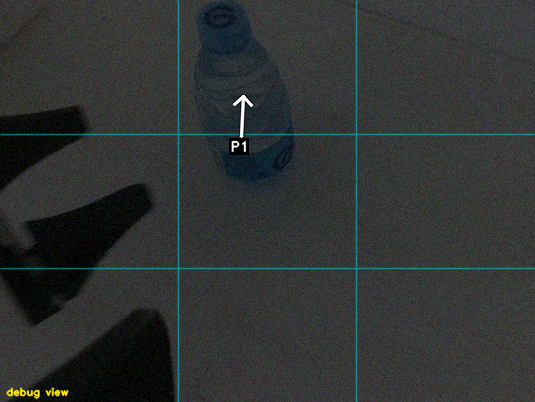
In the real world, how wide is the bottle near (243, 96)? About 6 cm.
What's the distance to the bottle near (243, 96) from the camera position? About 46 cm.
